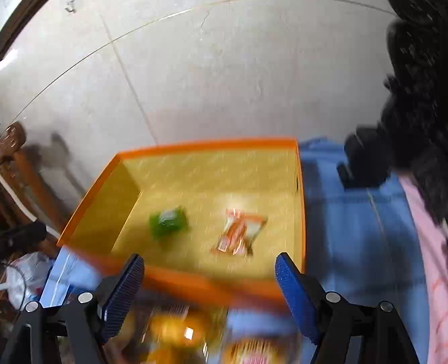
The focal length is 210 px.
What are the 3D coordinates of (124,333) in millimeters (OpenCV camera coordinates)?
(-131, 199, 195)

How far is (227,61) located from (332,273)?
36.2cm

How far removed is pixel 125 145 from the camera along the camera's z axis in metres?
0.45

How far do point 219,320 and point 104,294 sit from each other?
0.703ft

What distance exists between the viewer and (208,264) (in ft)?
0.97

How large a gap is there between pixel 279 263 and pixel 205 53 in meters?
0.33

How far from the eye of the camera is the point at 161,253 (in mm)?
323

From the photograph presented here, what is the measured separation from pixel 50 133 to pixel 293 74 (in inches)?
25.00

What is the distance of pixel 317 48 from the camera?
26.1 centimetres

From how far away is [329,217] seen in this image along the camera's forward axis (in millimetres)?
305

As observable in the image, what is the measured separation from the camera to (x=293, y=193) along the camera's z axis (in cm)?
35.4

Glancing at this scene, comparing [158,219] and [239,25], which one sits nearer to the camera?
[239,25]

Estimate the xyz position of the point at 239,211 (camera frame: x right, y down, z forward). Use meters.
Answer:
(0.027, 0.050, 0.354)

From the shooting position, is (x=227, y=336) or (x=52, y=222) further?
(x=52, y=222)

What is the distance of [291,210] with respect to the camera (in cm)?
33.5

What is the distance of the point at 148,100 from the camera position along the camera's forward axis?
36.7 cm

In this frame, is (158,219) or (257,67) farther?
(158,219)
